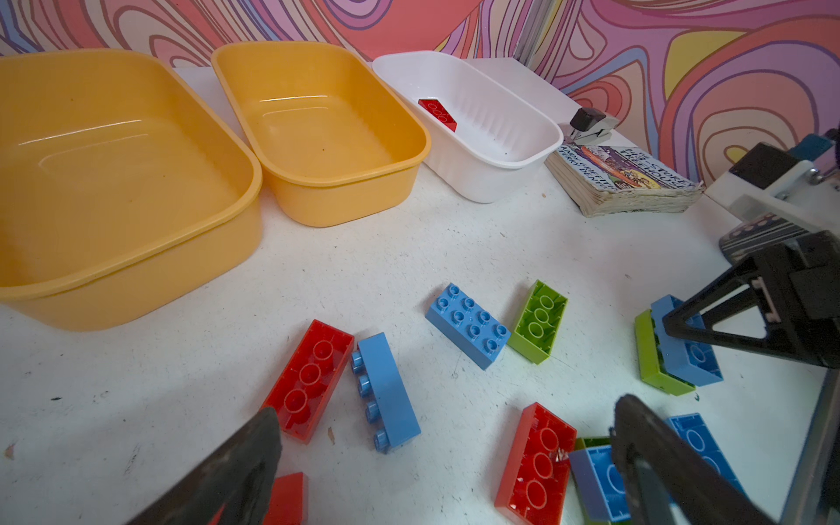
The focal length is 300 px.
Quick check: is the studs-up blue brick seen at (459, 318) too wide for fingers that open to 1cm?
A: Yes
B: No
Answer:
A
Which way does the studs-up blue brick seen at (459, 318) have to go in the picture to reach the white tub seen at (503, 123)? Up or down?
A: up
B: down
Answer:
A
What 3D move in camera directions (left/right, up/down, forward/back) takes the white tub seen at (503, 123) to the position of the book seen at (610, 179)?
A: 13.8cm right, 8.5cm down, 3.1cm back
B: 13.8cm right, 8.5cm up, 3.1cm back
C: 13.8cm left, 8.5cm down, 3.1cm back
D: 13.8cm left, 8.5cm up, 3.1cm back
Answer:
A
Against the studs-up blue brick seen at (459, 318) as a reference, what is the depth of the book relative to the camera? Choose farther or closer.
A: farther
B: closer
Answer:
A
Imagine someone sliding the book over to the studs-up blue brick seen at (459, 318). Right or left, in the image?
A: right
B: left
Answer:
B
